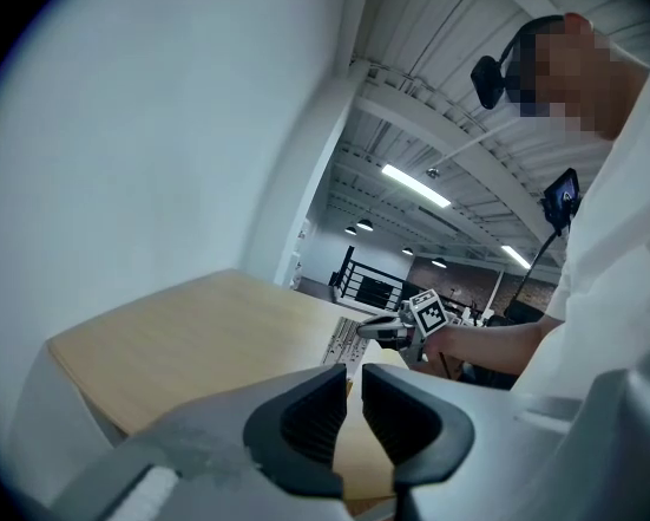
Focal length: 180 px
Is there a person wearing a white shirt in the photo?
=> Yes, a person in a white shirt is on the right.
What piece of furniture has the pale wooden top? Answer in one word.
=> Table
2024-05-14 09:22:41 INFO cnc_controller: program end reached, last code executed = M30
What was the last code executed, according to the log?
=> M30
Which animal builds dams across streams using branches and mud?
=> The beaver
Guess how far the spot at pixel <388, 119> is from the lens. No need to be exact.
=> 1.7 m
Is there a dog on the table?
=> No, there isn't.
